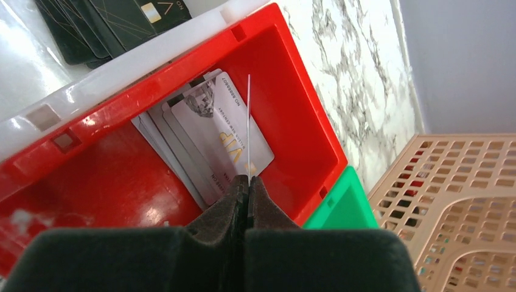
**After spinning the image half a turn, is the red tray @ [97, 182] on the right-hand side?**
Yes.

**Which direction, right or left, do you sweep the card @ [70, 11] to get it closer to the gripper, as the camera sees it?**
Right.

